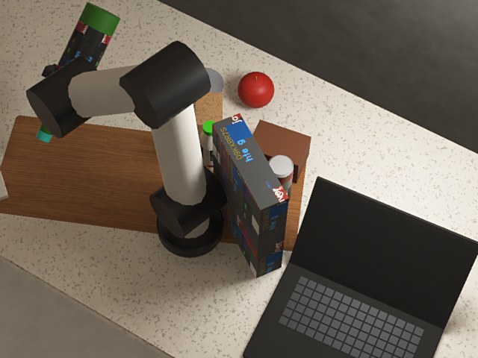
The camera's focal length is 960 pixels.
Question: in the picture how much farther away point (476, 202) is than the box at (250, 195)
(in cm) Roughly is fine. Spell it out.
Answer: thirty-two centimetres

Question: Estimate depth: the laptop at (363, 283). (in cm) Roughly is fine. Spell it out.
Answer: one hundred ninety-one centimetres

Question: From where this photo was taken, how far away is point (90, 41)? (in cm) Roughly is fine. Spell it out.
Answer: one hundred ninety-seven centimetres

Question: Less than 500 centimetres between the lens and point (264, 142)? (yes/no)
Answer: yes

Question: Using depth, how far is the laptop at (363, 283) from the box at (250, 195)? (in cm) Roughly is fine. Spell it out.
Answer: thirty-four centimetres

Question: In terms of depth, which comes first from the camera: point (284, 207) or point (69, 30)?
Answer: point (284, 207)

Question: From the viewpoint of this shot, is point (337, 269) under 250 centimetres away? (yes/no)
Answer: yes

